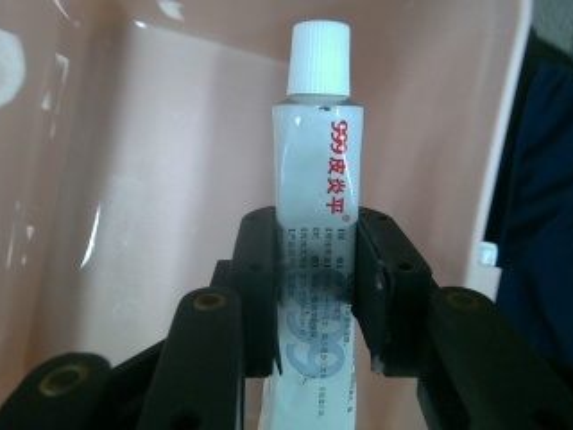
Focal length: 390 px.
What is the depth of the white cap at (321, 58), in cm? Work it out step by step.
Actual size ≈ 1.4 cm
Opposite edges: (290, 57), (347, 59)
Size in the image = √((347 - 290)² + (59 - 57)²) = 57 px
Depth = focal length · actual size / size in the image = 390 · 1.4 / 57 = 9.6 cm
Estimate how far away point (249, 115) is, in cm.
22.1
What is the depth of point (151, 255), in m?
0.212
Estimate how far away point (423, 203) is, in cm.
13.9
